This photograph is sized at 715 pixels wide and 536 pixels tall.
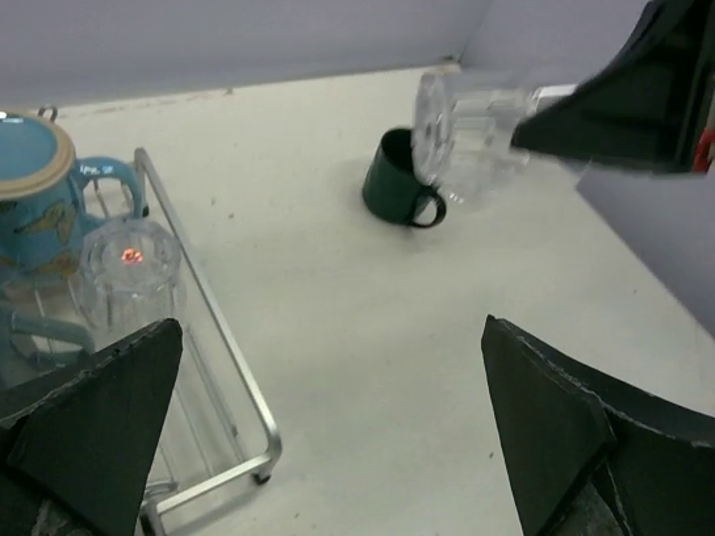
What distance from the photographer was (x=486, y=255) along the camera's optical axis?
65.2cm

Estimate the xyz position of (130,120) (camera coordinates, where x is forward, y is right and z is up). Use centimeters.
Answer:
(60.0, -26.8, 17.5)

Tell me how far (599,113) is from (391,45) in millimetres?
639

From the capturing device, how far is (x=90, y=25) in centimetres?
56.1

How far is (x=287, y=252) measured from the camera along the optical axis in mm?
558

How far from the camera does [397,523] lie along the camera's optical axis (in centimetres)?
43.1

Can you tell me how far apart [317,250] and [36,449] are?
48.7cm

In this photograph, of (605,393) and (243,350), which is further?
(243,350)

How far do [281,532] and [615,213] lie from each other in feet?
2.27

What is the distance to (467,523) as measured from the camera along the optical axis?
0.45 metres

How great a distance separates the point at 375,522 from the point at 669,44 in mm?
394

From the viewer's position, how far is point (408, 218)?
2.044 feet

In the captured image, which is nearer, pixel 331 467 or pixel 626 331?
pixel 331 467

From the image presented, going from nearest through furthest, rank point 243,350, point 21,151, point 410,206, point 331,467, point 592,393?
point 592,393
point 21,151
point 331,467
point 243,350
point 410,206

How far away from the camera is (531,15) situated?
841mm

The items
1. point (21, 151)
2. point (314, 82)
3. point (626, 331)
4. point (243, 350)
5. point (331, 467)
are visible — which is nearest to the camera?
point (21, 151)

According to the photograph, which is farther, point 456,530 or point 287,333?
point 287,333

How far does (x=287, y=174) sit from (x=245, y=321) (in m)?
0.21

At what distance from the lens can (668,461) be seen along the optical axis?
0.204 feet

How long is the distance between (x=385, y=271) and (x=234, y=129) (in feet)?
0.86

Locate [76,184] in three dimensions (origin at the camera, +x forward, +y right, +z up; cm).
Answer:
(36.5, -20.2, 6.0)

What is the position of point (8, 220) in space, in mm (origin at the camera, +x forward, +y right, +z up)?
(334, -231, 32)

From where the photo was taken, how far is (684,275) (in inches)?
29.73
